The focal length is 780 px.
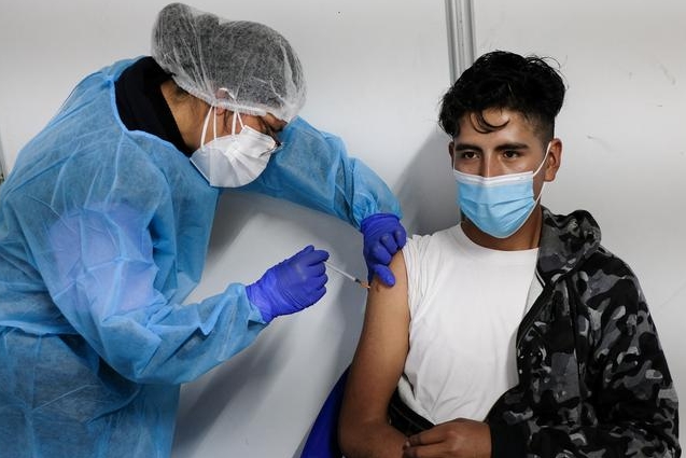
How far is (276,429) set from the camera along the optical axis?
209 cm

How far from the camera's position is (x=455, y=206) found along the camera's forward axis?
1.93 meters

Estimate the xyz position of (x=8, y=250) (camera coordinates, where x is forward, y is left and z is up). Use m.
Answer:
(1.59, 0.67, -0.04)

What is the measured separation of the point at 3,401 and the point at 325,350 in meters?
0.77

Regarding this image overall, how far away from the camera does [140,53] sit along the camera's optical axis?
1.98 meters

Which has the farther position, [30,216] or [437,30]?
[437,30]

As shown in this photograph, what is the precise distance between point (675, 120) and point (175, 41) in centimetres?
114

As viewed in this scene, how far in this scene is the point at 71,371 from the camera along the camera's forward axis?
5.20 ft

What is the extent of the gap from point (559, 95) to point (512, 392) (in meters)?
0.61

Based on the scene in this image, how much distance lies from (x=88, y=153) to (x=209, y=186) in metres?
0.29

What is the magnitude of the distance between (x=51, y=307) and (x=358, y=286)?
2.46ft

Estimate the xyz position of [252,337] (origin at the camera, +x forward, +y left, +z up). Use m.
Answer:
(1.57, 0.18, -0.22)

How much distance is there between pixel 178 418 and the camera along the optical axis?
214cm

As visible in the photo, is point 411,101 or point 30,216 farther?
point 411,101

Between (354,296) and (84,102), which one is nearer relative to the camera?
(84,102)

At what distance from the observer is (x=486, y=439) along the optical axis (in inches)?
57.4

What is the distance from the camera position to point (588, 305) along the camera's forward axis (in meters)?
1.51

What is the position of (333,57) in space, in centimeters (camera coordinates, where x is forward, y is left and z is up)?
(190, 2, 41)

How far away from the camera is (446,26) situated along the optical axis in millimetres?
1834

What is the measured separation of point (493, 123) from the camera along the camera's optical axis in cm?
153

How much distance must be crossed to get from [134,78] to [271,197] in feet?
1.66
